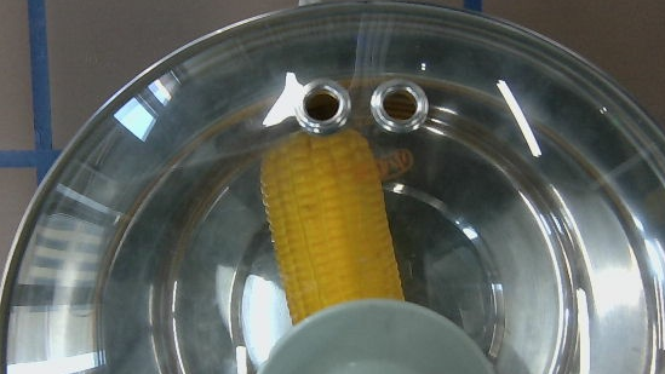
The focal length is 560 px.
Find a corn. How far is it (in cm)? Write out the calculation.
Pixel: (321, 190)
Edge pixels: (272, 233), (384, 208)
Apparent size = √((384 − 272)² + (233 − 208)²) = 115 px
Physical size ≈ 4.7 cm
Depth = focal length × physical size / apparent size = 560 × 4.7 / 115 = 22.9 cm
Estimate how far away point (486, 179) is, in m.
0.244
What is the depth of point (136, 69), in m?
0.308
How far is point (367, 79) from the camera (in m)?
0.202
